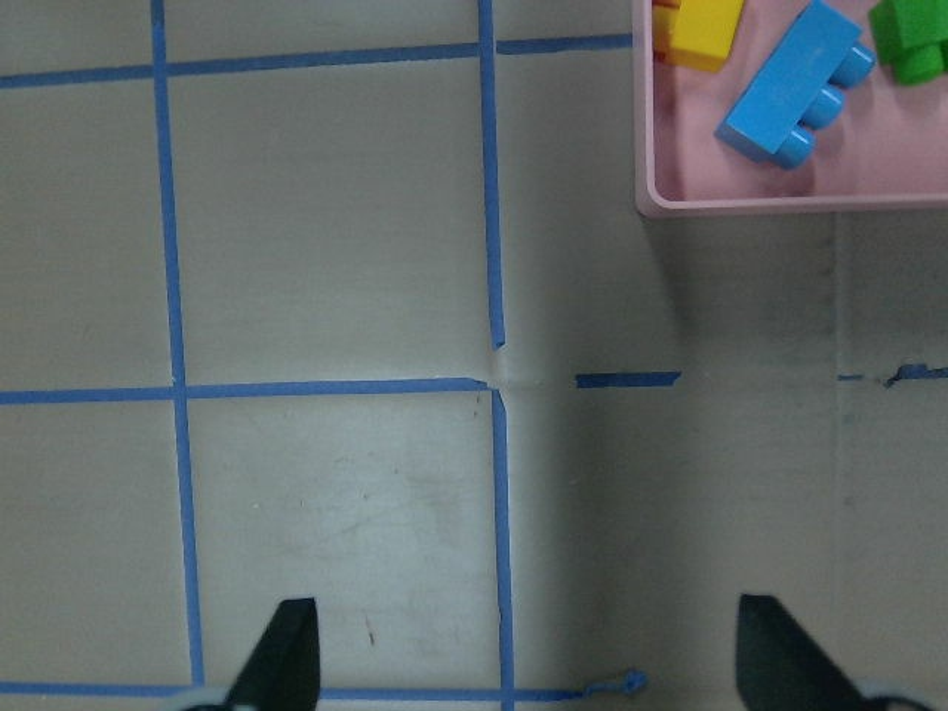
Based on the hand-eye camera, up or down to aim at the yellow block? up
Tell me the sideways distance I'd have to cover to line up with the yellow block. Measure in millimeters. 122 millimeters to the right
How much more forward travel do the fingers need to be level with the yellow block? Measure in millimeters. about 306 millimeters
